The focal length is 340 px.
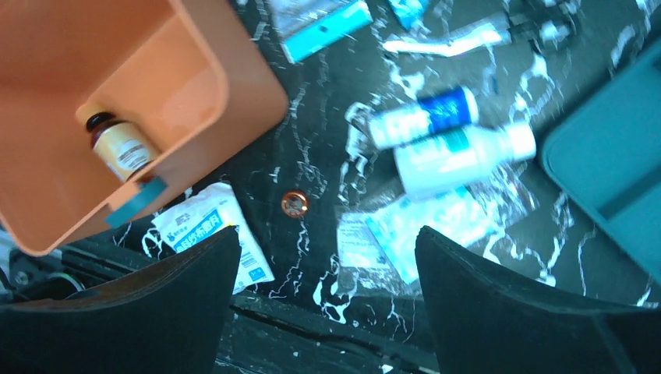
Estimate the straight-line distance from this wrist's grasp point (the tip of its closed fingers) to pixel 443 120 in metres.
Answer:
0.163

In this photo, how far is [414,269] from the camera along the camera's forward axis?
0.291m

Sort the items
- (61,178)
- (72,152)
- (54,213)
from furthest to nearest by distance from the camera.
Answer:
(72,152), (61,178), (54,213)

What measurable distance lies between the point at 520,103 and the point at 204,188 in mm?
306

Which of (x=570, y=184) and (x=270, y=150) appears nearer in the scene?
(x=570, y=184)

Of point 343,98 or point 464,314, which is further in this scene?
point 343,98

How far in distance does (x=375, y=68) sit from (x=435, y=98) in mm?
63

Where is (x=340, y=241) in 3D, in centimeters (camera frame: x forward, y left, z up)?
(31.5, -0.8, -4.8)

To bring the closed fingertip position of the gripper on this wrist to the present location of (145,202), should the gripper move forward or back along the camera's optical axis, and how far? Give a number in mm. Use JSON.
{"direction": "forward", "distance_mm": 74}

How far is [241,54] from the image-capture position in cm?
25.1

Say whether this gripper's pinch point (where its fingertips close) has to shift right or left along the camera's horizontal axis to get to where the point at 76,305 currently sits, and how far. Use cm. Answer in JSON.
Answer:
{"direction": "left", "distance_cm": 4.6}

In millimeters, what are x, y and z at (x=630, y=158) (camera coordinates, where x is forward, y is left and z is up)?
(261, -235, 25)

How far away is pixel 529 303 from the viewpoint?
68mm

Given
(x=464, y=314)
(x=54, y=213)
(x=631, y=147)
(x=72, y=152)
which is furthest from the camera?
(x=72, y=152)

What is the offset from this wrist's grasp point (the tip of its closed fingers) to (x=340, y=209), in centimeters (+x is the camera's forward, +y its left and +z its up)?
(17.5, -1.1, 0.1)

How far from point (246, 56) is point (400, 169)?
14.7 centimetres

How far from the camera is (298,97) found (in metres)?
0.314

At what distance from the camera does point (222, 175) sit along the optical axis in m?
0.346

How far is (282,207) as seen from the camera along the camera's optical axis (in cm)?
33.0

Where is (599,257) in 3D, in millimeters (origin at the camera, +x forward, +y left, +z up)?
(281, -226, -56)

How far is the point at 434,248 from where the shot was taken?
12.3cm

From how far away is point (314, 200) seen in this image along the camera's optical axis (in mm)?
328

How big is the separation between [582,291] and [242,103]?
1.042 feet

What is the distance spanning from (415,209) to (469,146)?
2.90 inches

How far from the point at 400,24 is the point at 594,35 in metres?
0.147

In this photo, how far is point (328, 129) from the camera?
1.029 feet

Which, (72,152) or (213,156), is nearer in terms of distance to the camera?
(213,156)
